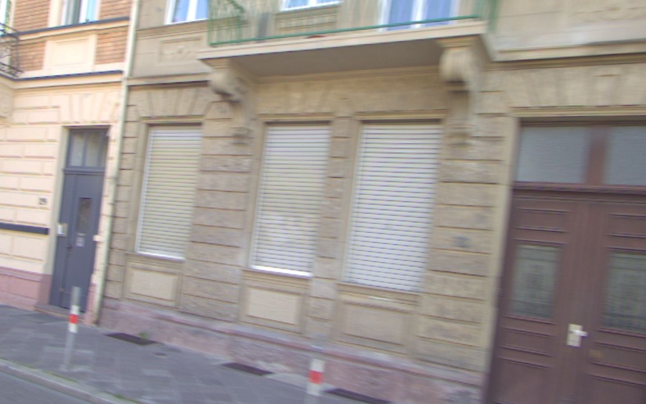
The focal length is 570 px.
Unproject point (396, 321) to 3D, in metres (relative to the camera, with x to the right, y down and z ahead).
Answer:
(0.91, 1.44, 7.25)

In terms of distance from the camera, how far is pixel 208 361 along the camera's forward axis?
764 centimetres

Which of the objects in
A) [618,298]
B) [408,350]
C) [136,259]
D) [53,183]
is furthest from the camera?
[53,183]

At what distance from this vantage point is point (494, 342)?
6997mm

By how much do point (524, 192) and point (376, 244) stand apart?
6.09 ft

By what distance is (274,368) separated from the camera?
7649mm

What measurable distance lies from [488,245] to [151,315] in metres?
5.10

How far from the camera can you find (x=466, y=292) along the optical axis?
691 centimetres

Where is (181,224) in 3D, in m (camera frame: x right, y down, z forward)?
(-2.29, 0.35, 9.07)

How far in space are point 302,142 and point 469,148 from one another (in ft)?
7.79

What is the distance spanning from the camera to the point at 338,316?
298 inches

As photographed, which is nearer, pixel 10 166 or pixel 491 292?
pixel 491 292

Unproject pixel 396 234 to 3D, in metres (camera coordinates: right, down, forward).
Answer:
(0.94, 0.42, 7.65)

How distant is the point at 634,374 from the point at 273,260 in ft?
15.0

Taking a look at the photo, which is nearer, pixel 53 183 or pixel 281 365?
pixel 281 365

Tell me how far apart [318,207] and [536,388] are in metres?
3.47

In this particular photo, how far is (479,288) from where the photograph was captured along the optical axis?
22.5 ft

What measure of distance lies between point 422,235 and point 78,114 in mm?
6528

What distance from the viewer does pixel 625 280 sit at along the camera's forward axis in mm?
6594

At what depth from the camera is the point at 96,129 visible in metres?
10.2

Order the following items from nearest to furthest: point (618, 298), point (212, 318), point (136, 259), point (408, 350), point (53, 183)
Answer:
1. point (618, 298)
2. point (408, 350)
3. point (212, 318)
4. point (136, 259)
5. point (53, 183)

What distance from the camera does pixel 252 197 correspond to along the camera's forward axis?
8.42m

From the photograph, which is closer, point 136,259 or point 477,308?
point 477,308
